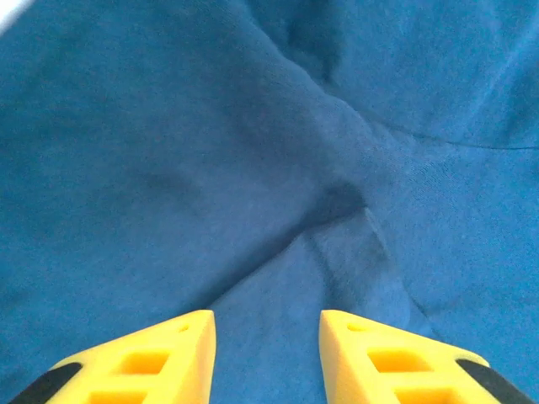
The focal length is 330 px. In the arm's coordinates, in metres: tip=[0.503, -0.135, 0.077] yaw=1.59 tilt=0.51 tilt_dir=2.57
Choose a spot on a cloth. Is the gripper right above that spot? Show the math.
Cloth: at (168, 168)
Going straight down, the gripper lands at: (233, 284)
Gap right in the picture ≈ -0.025 m
Gap up in the picture ≈ 0.047 m
Picture right, in the arm's axes = (cos(yaw), sin(yaw)) = (cos(1.59), sin(1.59)) = (-0.019, 1.000)
Picture up, in the arm's axes = (-sin(yaw), cos(yaw)) = (-1.000, -0.019)
Move = gap right × picture right + gap up × picture up = -0.025 × (-0.019, 1.000) + 0.047 × (-1.000, -0.019) = (-0.047, -0.026) m
Target = tip + move = (0.503, -0.135) + (-0.047, -0.026) = (0.456, -0.161) m
Distance to move = √((-0.047)² + (-0.026)²) = 0.054 m
Lined up (within 0.02 m)? 0.054 ≥ 0.02, so no
